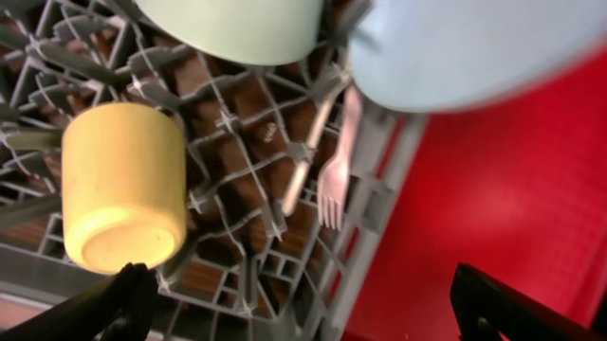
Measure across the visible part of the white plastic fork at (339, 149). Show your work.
Physical size ≈ 11.9 cm
Opposite edges: (325, 225), (351, 86)
Size in pixels = √((351 − 325)² + (225 − 86)²) = 141 px
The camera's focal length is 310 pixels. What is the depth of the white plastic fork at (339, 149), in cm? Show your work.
Distance = focal length × physical size / size in pixels = 310 × 11.9 / 141 = 26.2 cm
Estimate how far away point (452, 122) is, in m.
0.302
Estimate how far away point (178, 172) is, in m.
0.191
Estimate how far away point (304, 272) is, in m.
0.278
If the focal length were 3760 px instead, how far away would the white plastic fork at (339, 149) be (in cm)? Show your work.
Distance = focal length × physical size / size in pixels = 3760 × 11.9 / 141 = 317.3 cm
